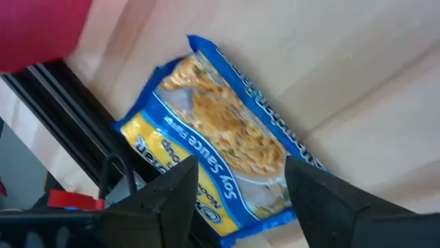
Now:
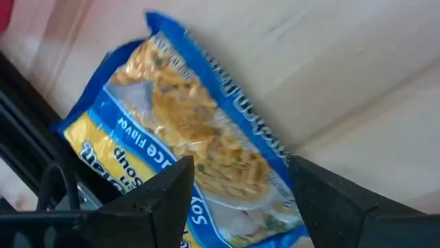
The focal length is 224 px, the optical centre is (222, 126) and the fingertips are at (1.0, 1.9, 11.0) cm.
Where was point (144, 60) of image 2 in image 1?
[186, 71]
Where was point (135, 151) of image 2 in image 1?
[178, 141]
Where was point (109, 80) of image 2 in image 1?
[157, 87]
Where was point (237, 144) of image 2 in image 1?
[259, 132]
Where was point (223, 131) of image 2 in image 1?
[248, 123]
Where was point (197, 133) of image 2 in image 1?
[228, 126]
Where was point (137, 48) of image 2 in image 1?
[181, 62]
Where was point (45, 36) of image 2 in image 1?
[105, 55]
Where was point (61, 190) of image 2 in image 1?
[115, 178]
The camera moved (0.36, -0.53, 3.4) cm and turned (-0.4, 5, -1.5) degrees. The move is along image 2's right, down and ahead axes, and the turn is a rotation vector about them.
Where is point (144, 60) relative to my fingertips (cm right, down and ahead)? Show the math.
Match in image 1: (186, 71)
Lens distortion: small
With the camera's turn undone = (186, 71) rotated by (0.4, -5, 1.5) degrees = (167, 67)
Shift in x = 167 − 144 = 23 px
Pixels from centre = 167 − 222 = -55 px
Depth = (focal length × move right − pixels from centre × move ahead) ÷ shift = (224 × 0.36 − (-55) × 3.4) ÷ 23 = (80.64 − (-187)) ÷ 23 = 267.64 ÷ 23 = 11.6 cm
Right of the camera = (x − centre x) × depth ÷ focal length = (144 − 222) × 11.6 ÷ 224 = -4.0 cm
Down from the camera = (y − centre y) × depth ÷ focal length = (60 − 126) × 11.6 ÷ 224 = -3.4 cm
Offset = (right, down, depth) − fingertips = (-4.0, -3.4, 11.6) − (1.0, 1.9, 11.0) = (-5.0, -5.3, 0.6) cm
Between the fingers? no
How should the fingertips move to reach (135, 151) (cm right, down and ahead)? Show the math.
Match in image 1: (178, 141)
Lens distortion: small
With the camera's turn undone = (178, 141) rotated by (0.4, -5, 1.5) degrees = (157, 138)
Shift in x = 157 − 135 = 22 px
Pixels from centre = 157 − 222 = -65 px
Depth = (focal length × move right − pixels from centre × move ahead) ÷ shift = (224 × 0.36 − (-65) × 3.4) ÷ 22 = (80.64 − (-221)) ÷ 22 = 301.64 ÷ 22 = 13.7 cm
Right of the camera = (x − centre x) × depth ÷ focal length = (135 − 222) × 13.7 ÷ 224 = -5.3 cm
Down from the camera = (y − centre y) × depth ÷ focal length = (151 − 126) × 13.7 ÷ 224 = 1.5 cm
Offset = (right, down, depth) − fingertips = (-5.3, 1.5, 13.7) − (1.0, 1.9, 11.0) = (-6.3, -0.4, 2.7) cm
Between the fingers? no
